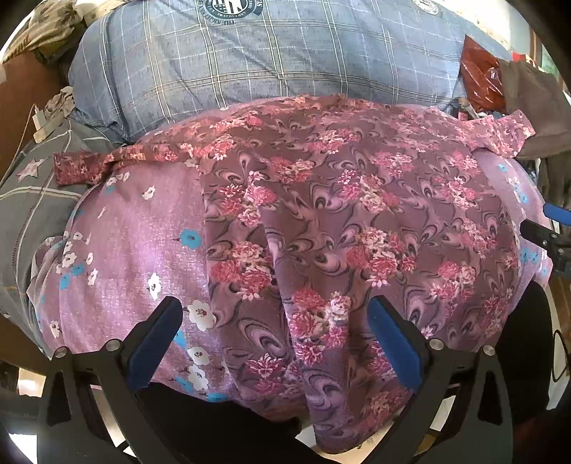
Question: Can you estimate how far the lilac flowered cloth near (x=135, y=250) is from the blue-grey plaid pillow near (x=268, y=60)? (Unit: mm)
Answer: 420 mm

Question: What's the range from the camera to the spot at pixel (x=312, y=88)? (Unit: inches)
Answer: 14.8 in

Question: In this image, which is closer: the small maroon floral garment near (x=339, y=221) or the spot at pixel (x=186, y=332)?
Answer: the spot at pixel (x=186, y=332)

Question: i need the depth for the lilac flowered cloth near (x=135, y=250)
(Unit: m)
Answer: 0.186 m

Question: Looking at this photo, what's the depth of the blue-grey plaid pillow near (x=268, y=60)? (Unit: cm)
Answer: 34.0 cm

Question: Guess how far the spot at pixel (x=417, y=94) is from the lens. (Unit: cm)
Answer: 36.2 cm

